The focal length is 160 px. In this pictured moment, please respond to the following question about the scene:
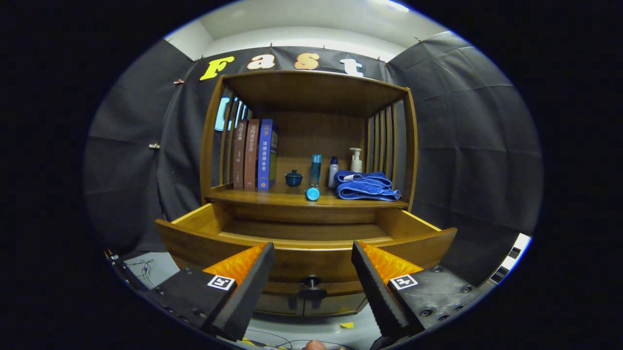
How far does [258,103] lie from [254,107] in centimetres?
4.4

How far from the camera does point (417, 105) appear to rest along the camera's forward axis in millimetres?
819

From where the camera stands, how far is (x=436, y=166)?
2.410 feet

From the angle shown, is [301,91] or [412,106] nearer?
[412,106]

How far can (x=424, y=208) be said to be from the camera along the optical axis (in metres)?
0.805

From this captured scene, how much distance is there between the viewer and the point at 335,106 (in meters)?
0.563

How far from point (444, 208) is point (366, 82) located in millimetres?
826

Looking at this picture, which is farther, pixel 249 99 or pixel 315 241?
pixel 249 99

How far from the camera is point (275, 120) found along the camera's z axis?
660 millimetres

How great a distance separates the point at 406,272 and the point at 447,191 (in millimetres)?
891

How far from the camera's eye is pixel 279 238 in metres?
0.372

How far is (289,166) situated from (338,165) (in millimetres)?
218

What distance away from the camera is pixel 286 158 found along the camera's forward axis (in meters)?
0.688

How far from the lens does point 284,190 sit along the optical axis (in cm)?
52.0

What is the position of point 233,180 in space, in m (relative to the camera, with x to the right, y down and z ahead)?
(-0.285, -0.006, 0.512)

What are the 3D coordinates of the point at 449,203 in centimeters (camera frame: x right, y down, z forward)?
(73.8, 14.1, 62.9)

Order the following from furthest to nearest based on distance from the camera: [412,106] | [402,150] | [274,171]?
[402,150] → [274,171] → [412,106]
